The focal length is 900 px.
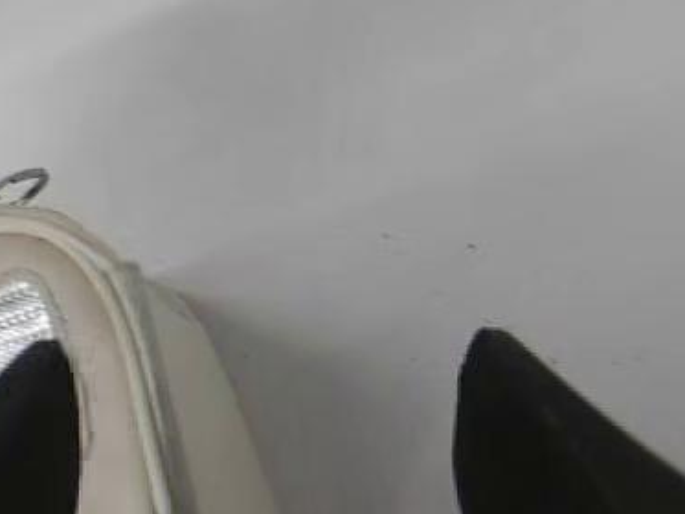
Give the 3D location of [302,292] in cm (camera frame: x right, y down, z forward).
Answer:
(-1.5, 1.3, 33.5)

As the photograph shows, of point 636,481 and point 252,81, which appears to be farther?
point 252,81

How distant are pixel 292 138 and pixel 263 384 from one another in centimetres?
9.4

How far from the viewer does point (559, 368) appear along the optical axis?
327mm

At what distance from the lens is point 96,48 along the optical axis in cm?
35.4

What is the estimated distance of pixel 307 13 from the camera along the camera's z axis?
1.149ft

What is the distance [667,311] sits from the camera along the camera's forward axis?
328 mm

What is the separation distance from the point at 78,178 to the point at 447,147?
143 millimetres

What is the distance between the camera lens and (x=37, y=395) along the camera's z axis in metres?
0.10

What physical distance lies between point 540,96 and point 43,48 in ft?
0.65

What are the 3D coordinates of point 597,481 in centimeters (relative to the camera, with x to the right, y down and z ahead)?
(2.3, 2.0, 8.6)

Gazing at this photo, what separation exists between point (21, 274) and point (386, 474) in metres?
0.15

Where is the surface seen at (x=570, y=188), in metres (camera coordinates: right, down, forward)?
(0.083, -0.025, 0.336)

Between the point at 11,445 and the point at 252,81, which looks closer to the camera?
the point at 11,445

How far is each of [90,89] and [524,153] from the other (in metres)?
0.17

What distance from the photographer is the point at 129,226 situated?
34.3cm

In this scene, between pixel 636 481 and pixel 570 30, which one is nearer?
pixel 636 481

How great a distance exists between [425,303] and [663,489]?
0.25m

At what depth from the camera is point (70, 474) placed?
0.378 ft

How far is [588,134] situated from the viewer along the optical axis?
13.31 inches

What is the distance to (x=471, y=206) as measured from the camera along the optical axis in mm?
336
